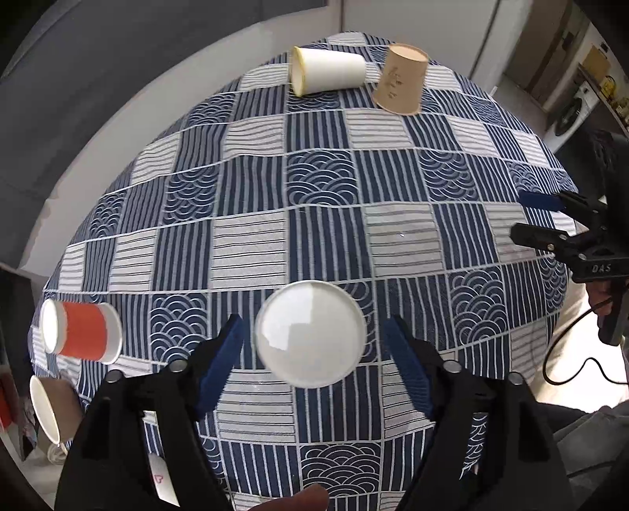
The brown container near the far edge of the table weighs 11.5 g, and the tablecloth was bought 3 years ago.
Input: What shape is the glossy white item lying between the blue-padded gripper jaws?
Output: It is round.
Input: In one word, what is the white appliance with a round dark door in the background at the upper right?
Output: Washer
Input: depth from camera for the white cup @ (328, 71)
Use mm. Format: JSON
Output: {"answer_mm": 236}
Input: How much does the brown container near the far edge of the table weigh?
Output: 11.5 g
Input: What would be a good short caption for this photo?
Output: Gripper over a patterned tablecloth
